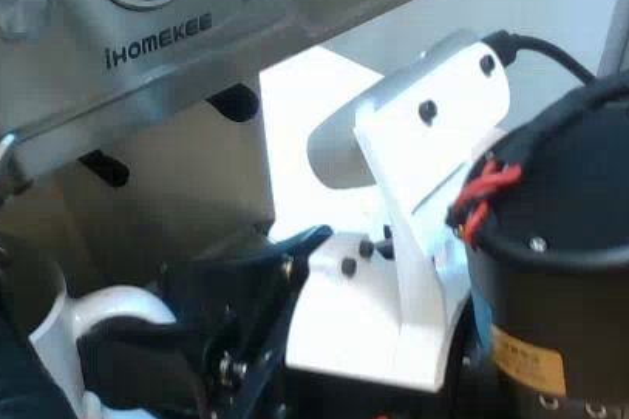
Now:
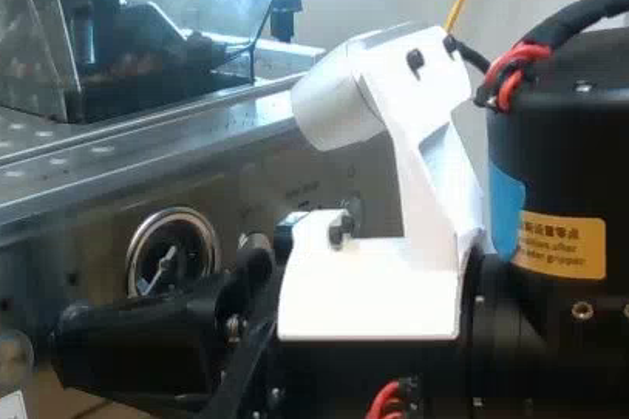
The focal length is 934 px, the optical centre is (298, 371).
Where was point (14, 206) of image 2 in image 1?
out of view
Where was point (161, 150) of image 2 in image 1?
out of view
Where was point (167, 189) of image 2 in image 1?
out of view
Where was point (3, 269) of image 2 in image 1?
out of view
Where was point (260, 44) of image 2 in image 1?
out of view
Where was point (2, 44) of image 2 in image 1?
out of view
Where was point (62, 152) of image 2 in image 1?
out of view
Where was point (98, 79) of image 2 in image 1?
out of view
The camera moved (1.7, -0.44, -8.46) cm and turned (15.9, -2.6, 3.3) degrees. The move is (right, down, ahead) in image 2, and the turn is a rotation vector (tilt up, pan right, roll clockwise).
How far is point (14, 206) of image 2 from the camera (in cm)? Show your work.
Match in image 1: out of view, so can't triangulate
Estimated depth ≈ 29.3 cm
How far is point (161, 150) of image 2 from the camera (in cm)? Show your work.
Match in image 1: out of view, so can't triangulate
Estimated depth ≈ 33.9 cm
